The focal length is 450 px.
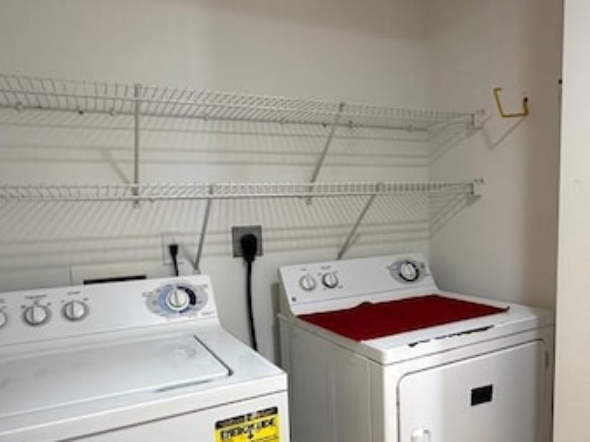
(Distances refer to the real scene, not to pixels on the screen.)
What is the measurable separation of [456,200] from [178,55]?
4.61ft

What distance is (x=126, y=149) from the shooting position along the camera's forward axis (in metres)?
1.79

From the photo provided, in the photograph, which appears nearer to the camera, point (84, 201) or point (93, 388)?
point (93, 388)

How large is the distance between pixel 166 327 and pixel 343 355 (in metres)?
0.63

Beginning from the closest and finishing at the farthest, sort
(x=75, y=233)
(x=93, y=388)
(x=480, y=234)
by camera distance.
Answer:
1. (x=93, y=388)
2. (x=75, y=233)
3. (x=480, y=234)

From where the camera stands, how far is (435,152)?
7.69 ft

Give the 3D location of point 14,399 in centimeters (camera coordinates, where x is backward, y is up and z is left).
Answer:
(-104, -42, 65)

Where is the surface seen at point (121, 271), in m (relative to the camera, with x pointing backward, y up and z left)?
(-1.78, -0.21, 0.67)

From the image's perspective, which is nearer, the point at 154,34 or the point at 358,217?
the point at 154,34

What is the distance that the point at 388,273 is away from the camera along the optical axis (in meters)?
2.12

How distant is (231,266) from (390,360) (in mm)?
907

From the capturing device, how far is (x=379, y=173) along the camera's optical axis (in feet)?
7.47

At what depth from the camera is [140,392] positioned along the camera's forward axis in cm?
104

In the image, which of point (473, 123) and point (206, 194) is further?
point (473, 123)

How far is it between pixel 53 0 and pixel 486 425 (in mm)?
2089

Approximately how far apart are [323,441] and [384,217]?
113 cm

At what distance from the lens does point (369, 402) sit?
52.0 inches

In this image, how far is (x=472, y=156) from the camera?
2.13 meters

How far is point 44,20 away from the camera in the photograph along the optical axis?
1.68 metres

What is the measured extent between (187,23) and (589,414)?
6.37ft

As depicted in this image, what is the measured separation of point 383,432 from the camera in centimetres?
127

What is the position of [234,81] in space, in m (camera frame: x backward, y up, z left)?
(-1.96, 0.57, 0.25)

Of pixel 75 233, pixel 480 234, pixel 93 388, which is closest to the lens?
pixel 93 388
